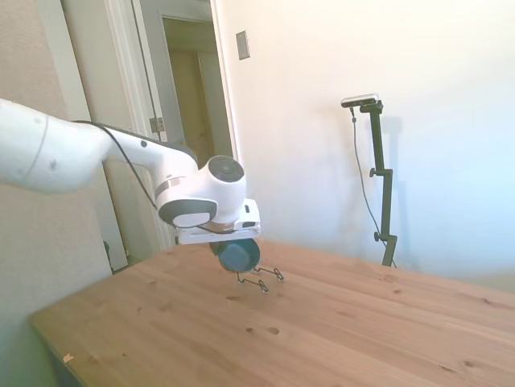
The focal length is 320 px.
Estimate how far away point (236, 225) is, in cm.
69.9
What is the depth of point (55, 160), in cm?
42.7
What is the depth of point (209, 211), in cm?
60.6
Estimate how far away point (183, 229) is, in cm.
71.1
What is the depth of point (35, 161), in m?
0.407
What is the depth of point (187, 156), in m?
0.655
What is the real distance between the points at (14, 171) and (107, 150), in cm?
14.5
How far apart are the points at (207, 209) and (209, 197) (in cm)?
2.2
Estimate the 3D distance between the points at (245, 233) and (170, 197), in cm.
24.7
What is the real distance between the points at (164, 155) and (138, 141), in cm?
5.9
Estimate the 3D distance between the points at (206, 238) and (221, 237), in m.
0.037
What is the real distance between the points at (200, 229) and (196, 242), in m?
0.056
